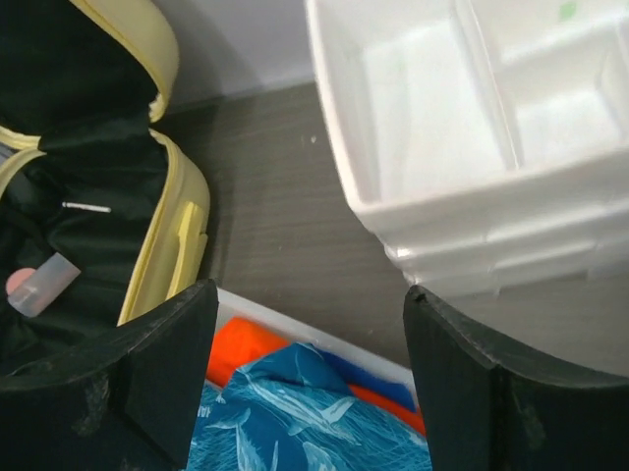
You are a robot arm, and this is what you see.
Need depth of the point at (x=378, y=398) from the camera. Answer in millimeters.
324

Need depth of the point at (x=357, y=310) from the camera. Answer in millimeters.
481

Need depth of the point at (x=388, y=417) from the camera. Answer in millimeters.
291

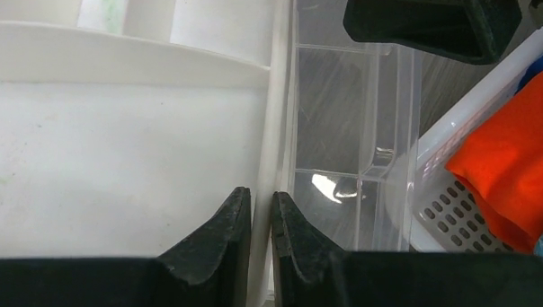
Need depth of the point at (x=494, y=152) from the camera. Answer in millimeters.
276

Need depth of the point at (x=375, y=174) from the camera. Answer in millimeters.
359

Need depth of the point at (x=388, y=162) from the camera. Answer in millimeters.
360

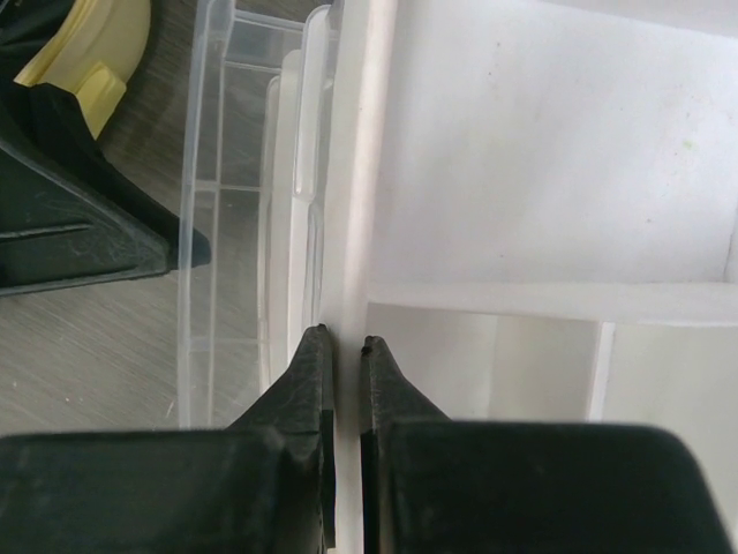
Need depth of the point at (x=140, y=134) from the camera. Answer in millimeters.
396

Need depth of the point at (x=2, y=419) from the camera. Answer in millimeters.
407

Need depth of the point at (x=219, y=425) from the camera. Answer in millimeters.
411

